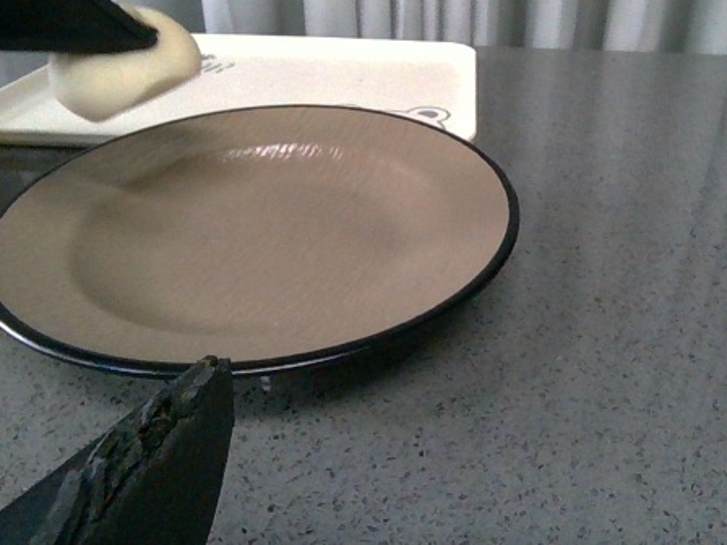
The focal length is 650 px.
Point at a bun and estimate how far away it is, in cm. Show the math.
Position in the image: (120, 64)
Endpoints: (54, 93), (184, 29)
Size in the image = √((184 − 54)² + (93 − 29)²) = 145 px
Physical size ≈ 6.5 cm
Distance from the camera = focal length × physical size / size in the image = 650 × 6.5 / 145 = 29.1 cm
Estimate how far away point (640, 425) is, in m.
0.239
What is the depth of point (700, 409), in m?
0.247
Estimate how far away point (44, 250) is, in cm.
26.0
